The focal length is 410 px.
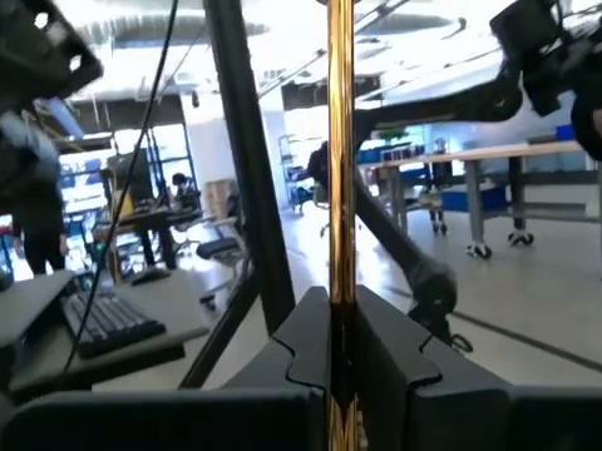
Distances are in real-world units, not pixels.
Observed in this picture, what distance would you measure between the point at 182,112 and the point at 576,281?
4.155m

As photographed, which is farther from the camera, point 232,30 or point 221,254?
point 221,254

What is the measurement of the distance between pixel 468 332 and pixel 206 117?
11.901 ft

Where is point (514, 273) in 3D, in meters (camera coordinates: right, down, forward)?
(1.760, 0.398, 3.351)

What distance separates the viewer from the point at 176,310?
914 mm

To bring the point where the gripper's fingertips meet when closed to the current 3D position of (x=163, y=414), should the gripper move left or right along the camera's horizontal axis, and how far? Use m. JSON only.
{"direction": "left", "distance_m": 0.021}

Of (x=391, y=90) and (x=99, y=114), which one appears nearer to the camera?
(x=99, y=114)

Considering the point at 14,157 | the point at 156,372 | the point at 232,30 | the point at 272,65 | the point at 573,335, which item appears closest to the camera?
the point at 14,157

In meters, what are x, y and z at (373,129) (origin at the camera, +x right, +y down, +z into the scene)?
(0.103, -0.137, 0.583)

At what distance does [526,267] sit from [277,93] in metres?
3.515

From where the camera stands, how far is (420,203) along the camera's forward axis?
482.6 centimetres

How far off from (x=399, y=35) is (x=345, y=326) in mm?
5987

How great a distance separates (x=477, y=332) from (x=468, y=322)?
14.0 cm

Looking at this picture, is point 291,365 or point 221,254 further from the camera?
point 221,254

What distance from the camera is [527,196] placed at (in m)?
3.887

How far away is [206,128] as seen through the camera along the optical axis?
4663 mm

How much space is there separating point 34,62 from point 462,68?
588.4 centimetres

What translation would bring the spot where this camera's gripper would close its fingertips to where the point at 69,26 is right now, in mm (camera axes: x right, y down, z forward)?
(-141, -134, 119)

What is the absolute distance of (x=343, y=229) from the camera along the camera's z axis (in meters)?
0.097

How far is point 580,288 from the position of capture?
2.858 m

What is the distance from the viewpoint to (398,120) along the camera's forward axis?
1.909ft

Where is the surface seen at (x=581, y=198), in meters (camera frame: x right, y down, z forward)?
(2.447, -0.235, 3.552)

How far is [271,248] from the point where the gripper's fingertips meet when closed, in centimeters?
39.5

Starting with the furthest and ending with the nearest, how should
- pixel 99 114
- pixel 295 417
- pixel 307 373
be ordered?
pixel 99 114 > pixel 307 373 > pixel 295 417

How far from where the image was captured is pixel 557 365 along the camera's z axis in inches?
81.30

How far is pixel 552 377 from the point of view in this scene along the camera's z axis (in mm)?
1972

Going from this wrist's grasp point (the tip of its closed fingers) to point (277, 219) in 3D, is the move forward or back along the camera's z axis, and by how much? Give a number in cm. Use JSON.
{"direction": "forward", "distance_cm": 39.7}
